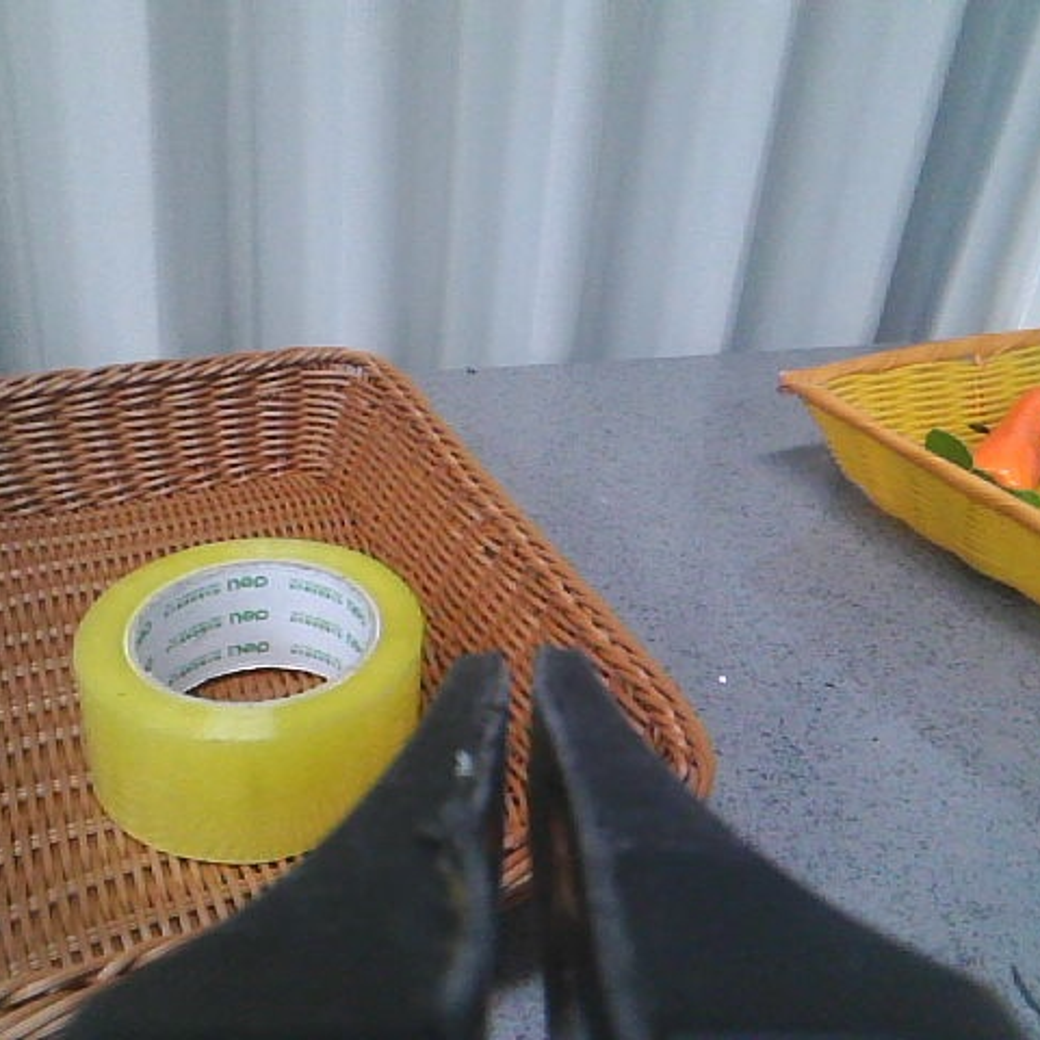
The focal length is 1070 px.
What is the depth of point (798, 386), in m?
0.57
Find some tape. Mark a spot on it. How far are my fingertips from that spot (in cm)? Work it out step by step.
Where the fingertips would meet: at (513, 780), depth ≈ 11.6 cm
Tape: at (228, 781), depth ≈ 30.4 cm
Forward = object depth - fingertip depth = 30.4 - 11.6 = 18.8 cm
Right of the fingertips ≈ -8.1 cm
Down from the fingertips ≈ 5.3 cm
Total distance = √(forward² + right² + down²) = √(18.8² + (-8.1)² + 5.3²) = 21.1 cm
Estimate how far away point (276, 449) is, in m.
0.53
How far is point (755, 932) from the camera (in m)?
0.06
